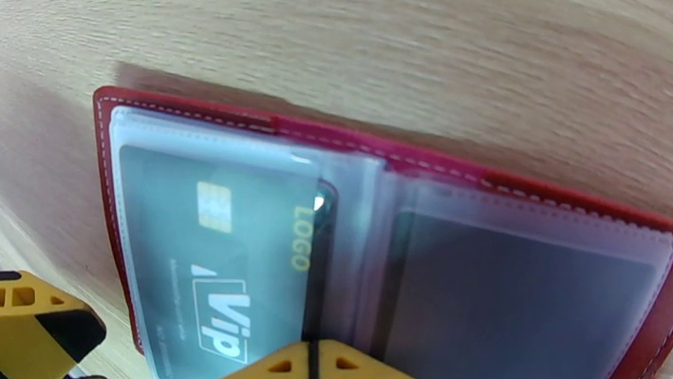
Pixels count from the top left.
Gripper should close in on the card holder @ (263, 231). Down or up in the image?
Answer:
up
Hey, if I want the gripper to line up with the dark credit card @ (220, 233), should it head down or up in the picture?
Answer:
up
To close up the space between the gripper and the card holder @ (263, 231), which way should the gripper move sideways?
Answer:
left
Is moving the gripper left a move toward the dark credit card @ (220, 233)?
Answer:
Yes.
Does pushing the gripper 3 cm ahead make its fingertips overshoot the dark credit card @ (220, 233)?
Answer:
Yes.
